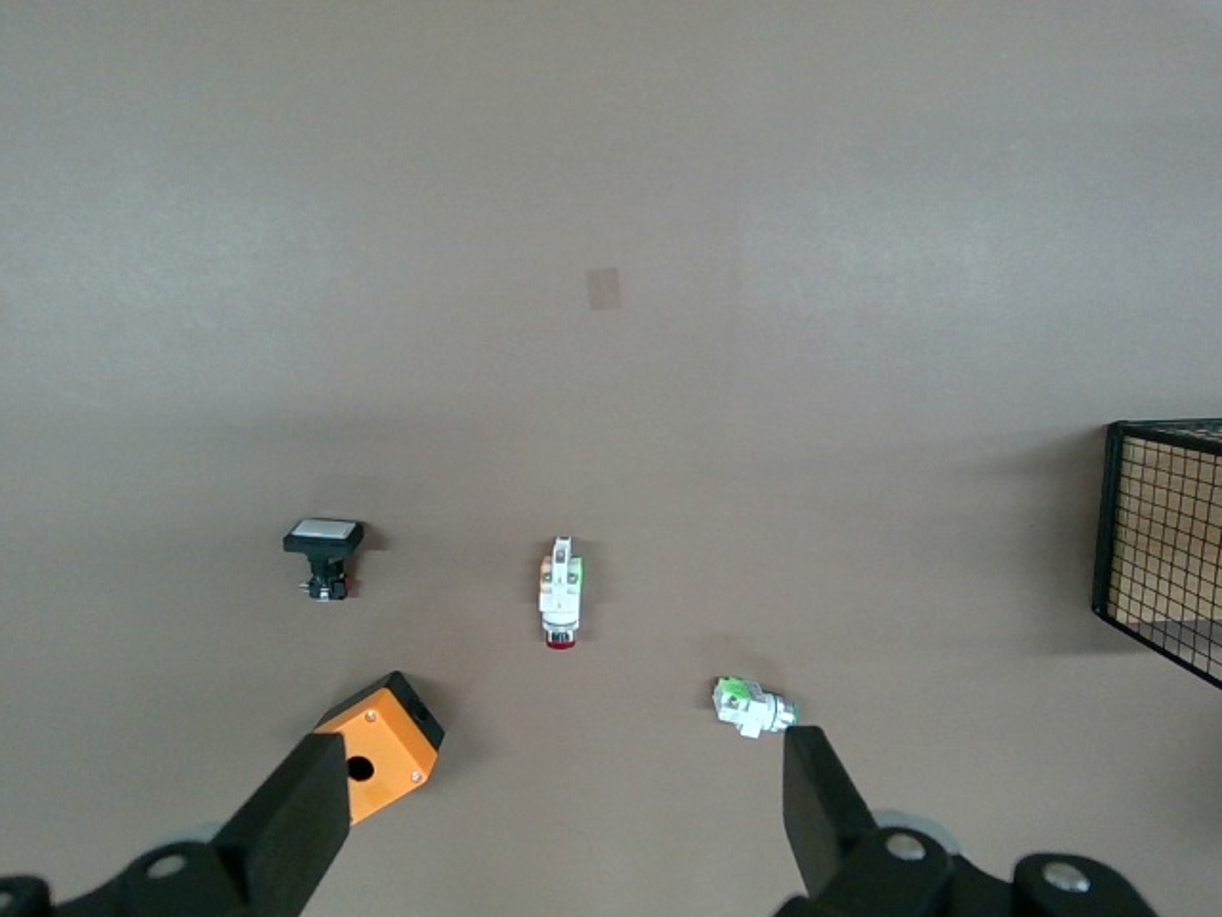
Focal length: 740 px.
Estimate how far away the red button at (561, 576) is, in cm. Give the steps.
Actual span ≈ 8.4 cm
Opposite edges: (561, 537), (561, 648)
Span in pixels = 648 − 537 = 111 px
Depth = focal length × actual span / span in pixels = 740 × 8.4 / 111 = 56.0 cm
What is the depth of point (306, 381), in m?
0.553
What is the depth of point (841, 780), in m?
0.127
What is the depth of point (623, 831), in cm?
62.8
